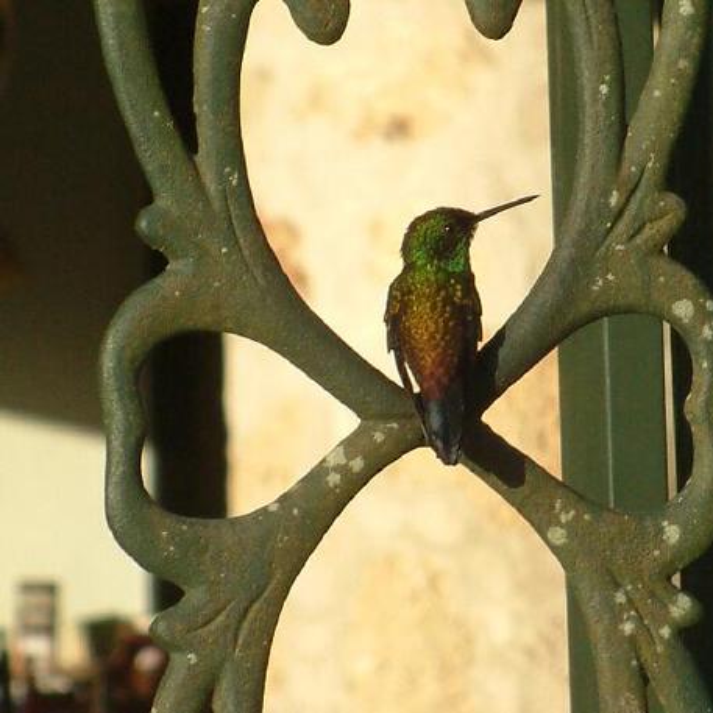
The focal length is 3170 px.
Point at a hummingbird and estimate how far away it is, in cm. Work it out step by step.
Position in the image: (437, 320)
Edges: (437, 454), (443, 208)
Size in pixels = √((443 - 437)² + (454 - 208)²) = 246 px
Real size ≈ 7.2 cm
Depth = focal length · real size / size in pixels = 3170 · 7.2 / 246 = 92.8 cm
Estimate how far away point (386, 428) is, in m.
0.918
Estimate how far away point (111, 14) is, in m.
0.911
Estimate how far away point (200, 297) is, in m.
0.906
